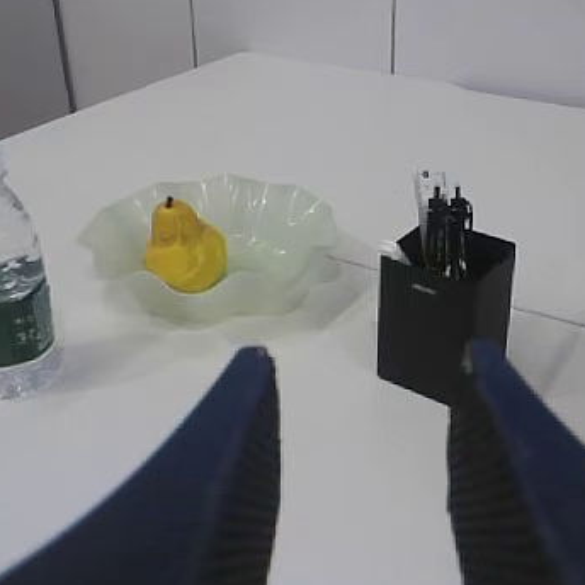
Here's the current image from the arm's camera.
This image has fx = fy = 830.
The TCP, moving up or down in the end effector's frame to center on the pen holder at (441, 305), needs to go 0.227 meters down.
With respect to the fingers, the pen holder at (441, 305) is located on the right.
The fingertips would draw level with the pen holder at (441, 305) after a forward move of 0.377 meters.
